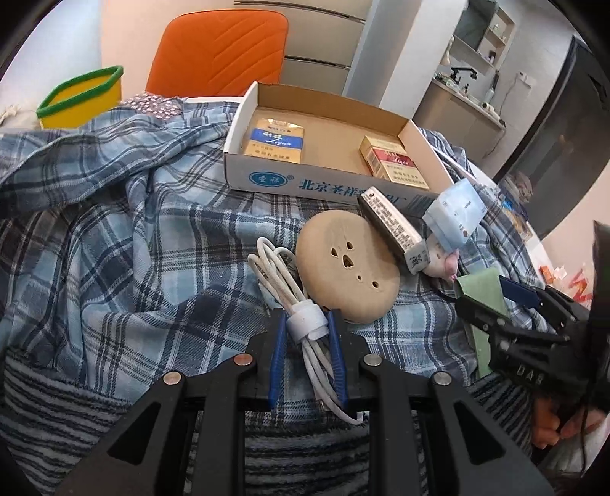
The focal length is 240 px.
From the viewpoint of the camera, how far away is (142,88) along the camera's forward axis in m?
0.928

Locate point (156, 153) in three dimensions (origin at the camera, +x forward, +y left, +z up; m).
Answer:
(0.174, 0.138, 0.094)

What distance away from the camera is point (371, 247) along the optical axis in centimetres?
16.1

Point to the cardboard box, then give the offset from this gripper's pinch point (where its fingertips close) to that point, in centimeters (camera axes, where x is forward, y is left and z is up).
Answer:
(328,133), offset (14.5, -3.2, 19.2)

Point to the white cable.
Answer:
(282, 281)

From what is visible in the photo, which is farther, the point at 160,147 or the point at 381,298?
the point at 160,147

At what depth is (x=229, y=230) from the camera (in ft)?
0.486

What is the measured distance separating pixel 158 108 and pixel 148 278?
264 millimetres

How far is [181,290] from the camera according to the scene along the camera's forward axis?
5.44 inches

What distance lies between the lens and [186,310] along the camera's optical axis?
11.6 centimetres

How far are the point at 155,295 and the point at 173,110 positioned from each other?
0.916 feet

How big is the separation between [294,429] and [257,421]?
2.7 cm

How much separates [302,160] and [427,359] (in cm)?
21.8

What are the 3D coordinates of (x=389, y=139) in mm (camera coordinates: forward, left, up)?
(311, -131, 176)

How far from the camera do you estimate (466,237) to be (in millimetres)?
158

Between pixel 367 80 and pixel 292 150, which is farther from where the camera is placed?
pixel 367 80

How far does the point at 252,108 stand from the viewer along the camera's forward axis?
0.255 meters

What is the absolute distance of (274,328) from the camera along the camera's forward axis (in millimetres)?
97

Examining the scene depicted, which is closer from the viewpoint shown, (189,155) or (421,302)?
(421,302)
